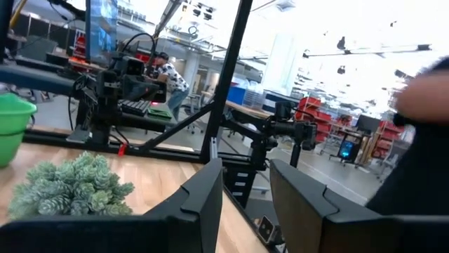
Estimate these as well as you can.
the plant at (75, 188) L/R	left
